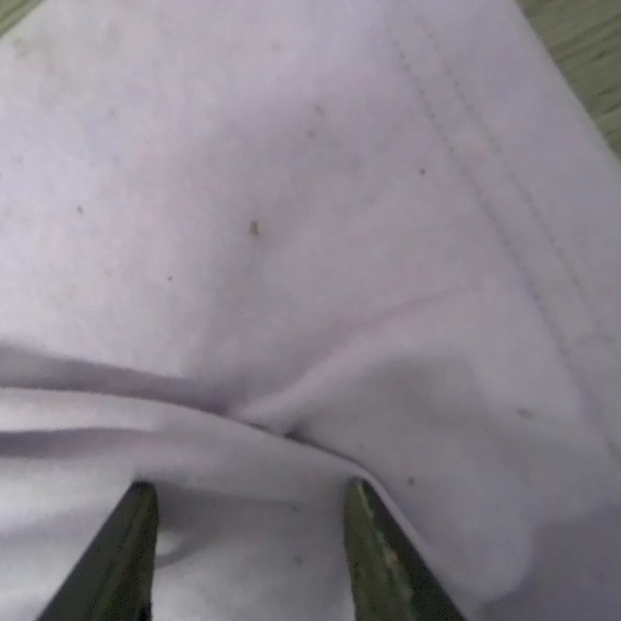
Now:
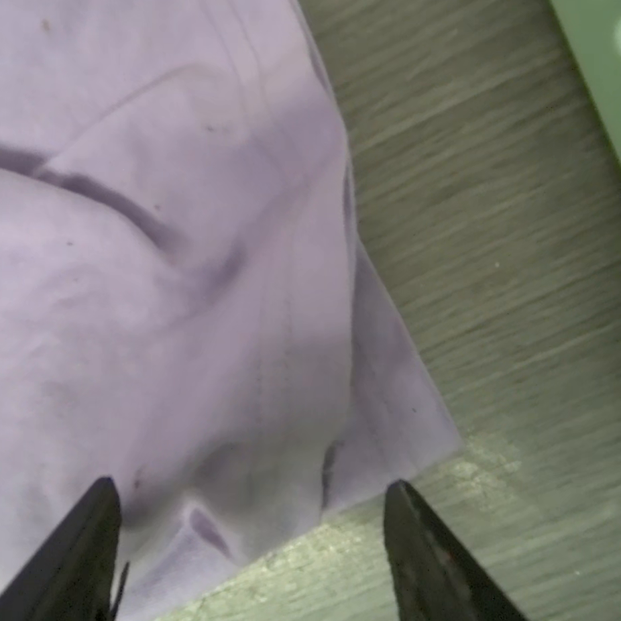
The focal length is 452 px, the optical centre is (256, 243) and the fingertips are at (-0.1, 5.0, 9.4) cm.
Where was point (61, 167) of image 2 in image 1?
[275, 412]
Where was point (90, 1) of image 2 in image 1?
[317, 198]
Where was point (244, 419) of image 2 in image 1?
out of view
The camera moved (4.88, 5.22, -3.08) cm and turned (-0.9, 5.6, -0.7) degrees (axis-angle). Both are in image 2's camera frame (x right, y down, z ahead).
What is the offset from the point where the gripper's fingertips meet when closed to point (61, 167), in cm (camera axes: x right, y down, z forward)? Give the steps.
Same point in image 1: (275, 412)
Lens distortion: small
Corrected for the turn = (275, 412) rotated by (0.9, -5.6, 0.7) degrees = (229, 404)
Disparity in y = 404 - 167 = 237 px
Pixels from centre = 404 - 243 = 161 px
Depth = (focal length × move down - pixels from centre × move ahead) / disparity = (452 × 5.22 - 161 × (-3.08)) / 237 = (2359.44 - (-495.88)) / 237 = 2855.32 / 237 = 12.0 cm
Right of the camera = (x - centre x) × depth / focal length = (61 - 256) × 12.0 / 452 = -5.2 cm
Down from the camera = (y - centre y) × depth / focal length = (167 - 243) × 12.0 / 452 = -2.0 cm
From the fingertips = (right, down, depth) - fingertips = (-5.2, -2.0, 12.0) - (-0.1, 5.0, 9.4) = (-5.1, -7.0, 2.6) cm
Between the fingers? no
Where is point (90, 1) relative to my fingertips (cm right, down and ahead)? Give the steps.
Same point in image 1: (317, 198)
Lens distortion: small
Corrected for the turn = (317, 198) rotated by (0.9, -5.6, 0.7) degrees = (273, 192)
Disparity in y = 192 - 1 = 191 px
Pixels from centre = 192 - 243 = -51 px
Depth = (focal length × move down - pixels from centre × move ahead) / disparity = (452 × 5.22 - (-51) × (-3.08)) / 191 = (2359.44 - 157.08) / 191 = 2202.36 / 191 = 11.5 cm
Right of the camera ≈ -4.2 cm
Down from the camera ≈ -5.8 cm
From the fingertips = (right, down, depth) - fingertips = (-4.2, -5.8, 11.5) - (-0.1, 5.0, 9.4) = (-4.1, -10.8, 2.1) cm
Between the fingers? no
